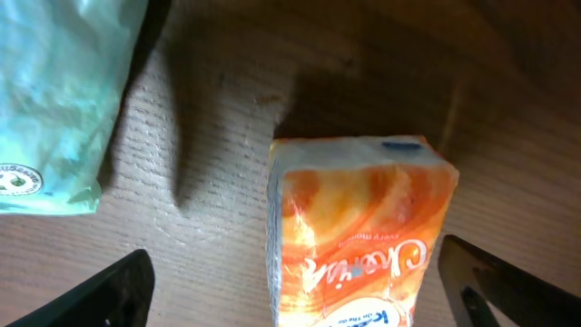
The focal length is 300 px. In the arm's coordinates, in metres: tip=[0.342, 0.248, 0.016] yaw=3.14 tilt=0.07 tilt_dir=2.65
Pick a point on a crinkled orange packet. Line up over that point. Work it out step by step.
Crinkled orange packet: pixel (361, 189)
Spot straight below the gripper: (287, 270)
Gap right in the picture ≈ 0.019 m
Gap up in the picture ≈ 0.032 m
Picture right, in the arm's axes = (cos(yaw), sin(yaw)) = (cos(3.14), sin(3.14)) = (-1.000, 0.002)
Picture up, in the arm's axes = (-sin(yaw), cos(yaw)) = (-0.002, -1.000)
Move = gap right × picture right + gap up × picture up = 0.019 × (-1.000, 0.002) + 0.032 × (-0.002, -1.000) = (-0.019, -0.032) m
Goal = tip + move = (0.342, 0.248) + (-0.019, -0.032) = (0.323, 0.216) m
Distance to move = √((-0.019)² + (-0.032)²) = 0.037 m
Lined up already (within 0.02 m)? 0.037 ≥ 0.02, so no
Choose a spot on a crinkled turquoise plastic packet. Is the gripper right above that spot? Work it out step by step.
Crinkled turquoise plastic packet: pixel (67, 37)
Spot straight below the gripper: (287, 270)
Gap right in the picture ≈ -0.044 m
Gap up in the picture ≈ 0.070 m
Picture right, in the arm's axes = (cos(yaw), sin(yaw)) = (cos(3.14), sin(3.14)) = (-1.000, 0.002)
Picture up, in the arm's axes = (-sin(yaw), cos(yaw)) = (-0.002, -1.000)
Move = gap right × picture right + gap up × picture up = -0.044 × (-1.000, 0.002) + 0.070 × (-0.002, -1.000) = (0.044, -0.070) m
Goal = tip + move = (0.342, 0.248) + (0.044, -0.070) = (0.386, 0.178) m
Distance to move = √(0.044² + (-0.070)²) = 0.083 m
Lined up (within 0.02 m)? 0.083 ≥ 0.02, so no
